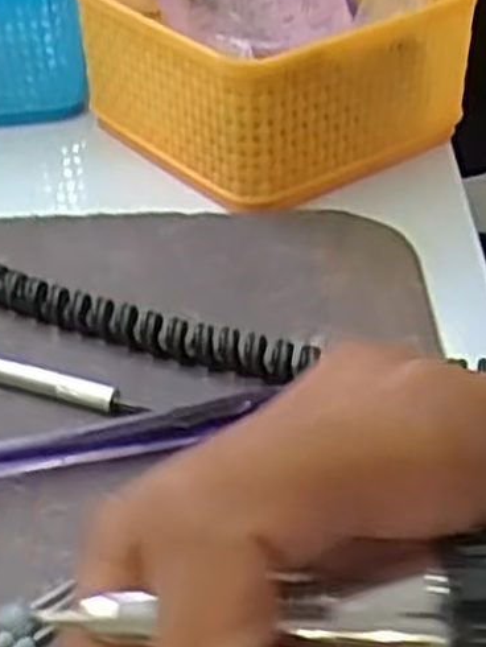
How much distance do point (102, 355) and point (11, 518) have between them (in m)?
0.075

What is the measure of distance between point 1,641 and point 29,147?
0.298 metres

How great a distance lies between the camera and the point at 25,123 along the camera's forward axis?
0.484 metres

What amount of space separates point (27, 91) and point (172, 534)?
379mm

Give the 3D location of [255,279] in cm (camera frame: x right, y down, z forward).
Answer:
(0.5, -1.6, 37.8)

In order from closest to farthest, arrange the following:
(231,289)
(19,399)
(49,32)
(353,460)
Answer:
(353,460) < (19,399) < (231,289) < (49,32)

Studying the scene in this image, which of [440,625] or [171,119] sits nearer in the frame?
[440,625]

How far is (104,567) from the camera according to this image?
0.157 m

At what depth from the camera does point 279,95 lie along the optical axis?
0.386m

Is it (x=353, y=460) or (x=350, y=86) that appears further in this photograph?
(x=350, y=86)

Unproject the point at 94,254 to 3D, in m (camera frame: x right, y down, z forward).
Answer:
(-0.056, -0.026, 0.392)

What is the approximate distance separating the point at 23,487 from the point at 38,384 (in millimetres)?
42

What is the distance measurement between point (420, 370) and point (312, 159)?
266mm

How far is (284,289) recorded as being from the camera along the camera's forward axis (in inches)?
14.52

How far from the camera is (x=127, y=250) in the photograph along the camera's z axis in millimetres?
394

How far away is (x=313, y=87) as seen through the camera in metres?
0.398

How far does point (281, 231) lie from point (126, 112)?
0.099 m

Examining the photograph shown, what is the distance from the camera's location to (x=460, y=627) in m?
0.144

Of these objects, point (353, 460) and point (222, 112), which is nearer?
point (353, 460)

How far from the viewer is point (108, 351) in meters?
0.345

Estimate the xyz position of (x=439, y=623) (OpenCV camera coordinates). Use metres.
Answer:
(0.028, 0.043, 0.147)

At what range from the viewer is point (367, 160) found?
1.445 feet

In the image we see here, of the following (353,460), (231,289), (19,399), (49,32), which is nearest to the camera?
(353,460)
